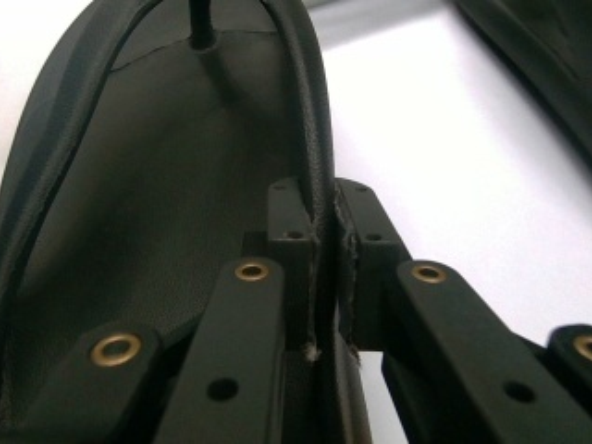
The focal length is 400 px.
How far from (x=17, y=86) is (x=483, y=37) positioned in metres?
0.287

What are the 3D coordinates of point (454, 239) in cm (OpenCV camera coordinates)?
(7.3, 0.8, 18.6)

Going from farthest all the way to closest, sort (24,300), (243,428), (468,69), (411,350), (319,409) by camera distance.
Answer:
1. (468,69)
2. (24,300)
3. (319,409)
4. (411,350)
5. (243,428)

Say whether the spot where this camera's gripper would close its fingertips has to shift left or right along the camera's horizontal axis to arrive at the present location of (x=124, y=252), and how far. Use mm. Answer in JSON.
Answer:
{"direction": "left", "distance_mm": 68}

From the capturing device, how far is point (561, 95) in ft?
0.686

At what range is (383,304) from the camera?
0.081 meters

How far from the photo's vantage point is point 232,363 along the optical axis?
0.181ft

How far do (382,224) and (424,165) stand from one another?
0.130 metres

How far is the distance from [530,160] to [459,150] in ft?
0.119

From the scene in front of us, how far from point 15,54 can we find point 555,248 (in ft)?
1.051

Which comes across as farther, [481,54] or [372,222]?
[481,54]

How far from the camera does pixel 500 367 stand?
2.13 inches

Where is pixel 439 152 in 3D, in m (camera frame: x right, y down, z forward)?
(0.075, -0.036, 0.210)

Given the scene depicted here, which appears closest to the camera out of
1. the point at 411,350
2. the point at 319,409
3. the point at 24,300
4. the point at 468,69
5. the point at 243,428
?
the point at 243,428

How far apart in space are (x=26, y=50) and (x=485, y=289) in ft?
0.961

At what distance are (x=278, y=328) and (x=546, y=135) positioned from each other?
0.713 ft

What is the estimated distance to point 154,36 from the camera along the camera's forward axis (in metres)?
0.176

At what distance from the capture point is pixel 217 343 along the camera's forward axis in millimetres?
59

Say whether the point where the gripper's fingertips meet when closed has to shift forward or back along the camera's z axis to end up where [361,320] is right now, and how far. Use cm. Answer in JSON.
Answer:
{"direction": "back", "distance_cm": 2.7}

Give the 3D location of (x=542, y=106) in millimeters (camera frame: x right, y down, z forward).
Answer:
(141, -66, 229)

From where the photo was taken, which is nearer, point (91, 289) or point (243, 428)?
point (243, 428)

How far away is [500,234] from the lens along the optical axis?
18.8 cm

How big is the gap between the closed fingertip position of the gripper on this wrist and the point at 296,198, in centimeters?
1.7

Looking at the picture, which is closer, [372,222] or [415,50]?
[372,222]

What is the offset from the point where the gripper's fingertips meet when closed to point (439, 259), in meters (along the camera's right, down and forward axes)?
(0.056, 0.015, 0.069)

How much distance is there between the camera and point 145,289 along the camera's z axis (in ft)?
0.425

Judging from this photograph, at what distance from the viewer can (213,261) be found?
0.129 meters
